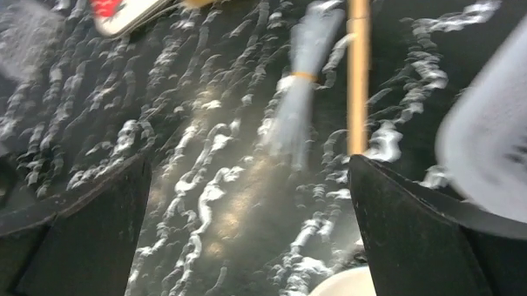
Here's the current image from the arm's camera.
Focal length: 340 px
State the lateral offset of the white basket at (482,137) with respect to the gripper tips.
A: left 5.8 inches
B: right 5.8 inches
B
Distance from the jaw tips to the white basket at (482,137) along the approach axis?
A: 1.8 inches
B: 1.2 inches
A
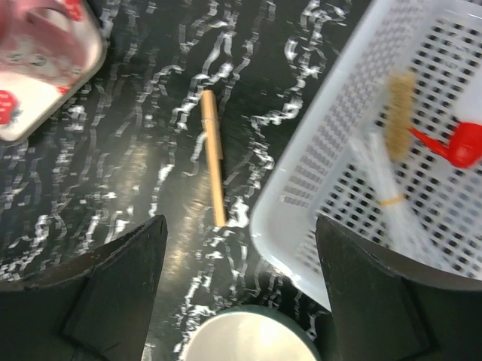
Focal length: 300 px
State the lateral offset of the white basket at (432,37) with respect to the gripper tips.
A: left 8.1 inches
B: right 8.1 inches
B
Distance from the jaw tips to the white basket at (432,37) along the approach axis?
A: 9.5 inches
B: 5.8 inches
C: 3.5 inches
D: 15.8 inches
A
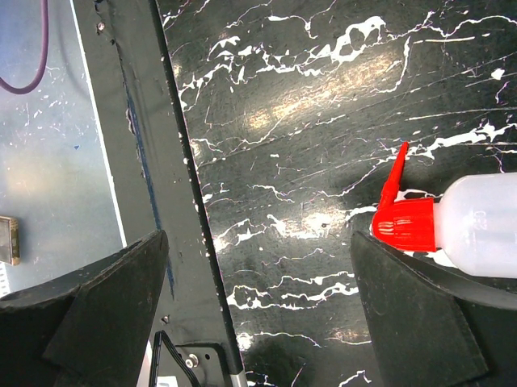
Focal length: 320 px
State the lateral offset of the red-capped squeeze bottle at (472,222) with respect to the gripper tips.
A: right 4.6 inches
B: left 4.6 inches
A
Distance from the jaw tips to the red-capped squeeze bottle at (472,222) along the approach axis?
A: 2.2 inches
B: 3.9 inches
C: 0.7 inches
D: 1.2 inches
C
